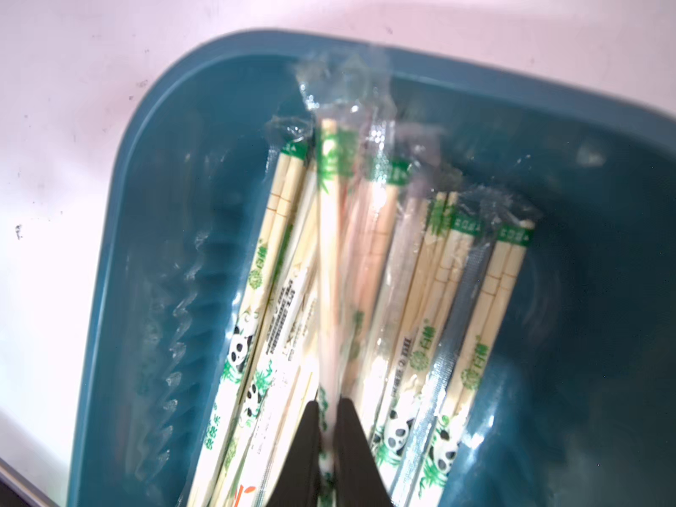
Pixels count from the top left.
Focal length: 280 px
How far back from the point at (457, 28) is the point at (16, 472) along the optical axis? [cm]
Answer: About 12.0 cm further away.
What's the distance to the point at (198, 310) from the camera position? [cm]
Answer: That's 14.0 cm.
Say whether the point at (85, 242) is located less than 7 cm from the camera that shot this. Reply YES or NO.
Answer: NO
